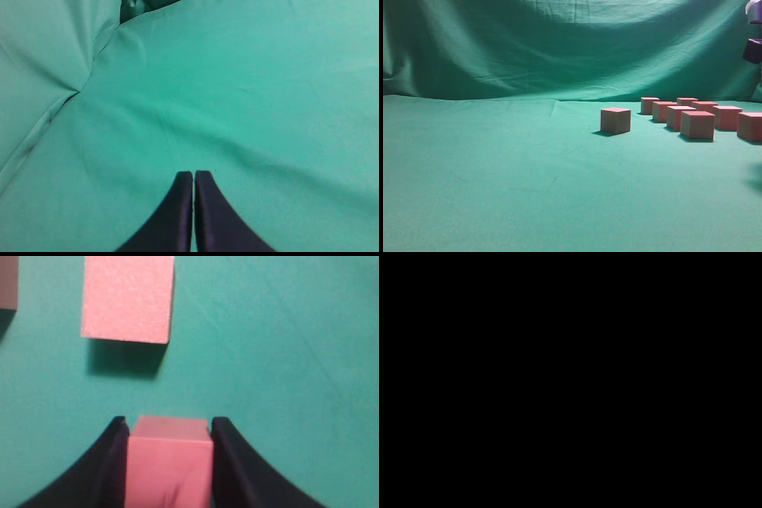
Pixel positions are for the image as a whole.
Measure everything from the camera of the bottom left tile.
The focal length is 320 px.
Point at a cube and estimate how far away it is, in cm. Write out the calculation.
Location: (168, 469)
Edges: (127, 464), (212, 468)
Size in pixels = sqrt((212 - 127)^2 + (468 - 464)^2) = 85 px
True size: about 2.7 cm
Depth = focal length * true size / size in pixels = 320 * 2.7 / 85 = 10.2 cm
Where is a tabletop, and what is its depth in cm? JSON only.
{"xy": [274, 332], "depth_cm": 14.1}
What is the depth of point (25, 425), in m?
0.14
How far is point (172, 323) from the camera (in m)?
0.14
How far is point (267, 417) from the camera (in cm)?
14.2
